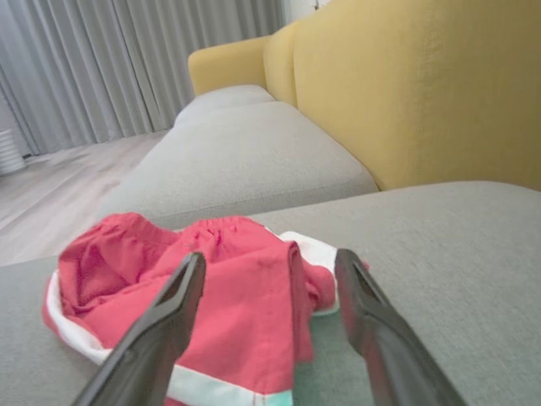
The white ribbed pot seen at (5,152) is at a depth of 8.9 ft.
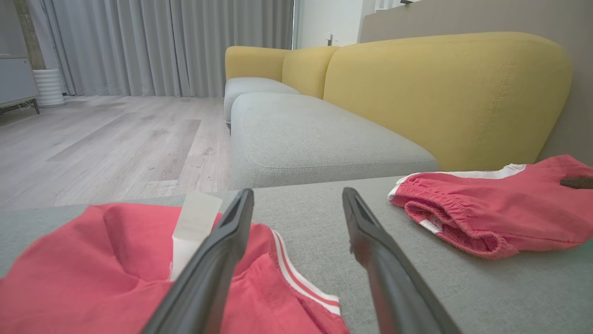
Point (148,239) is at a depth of 0.5 ft.
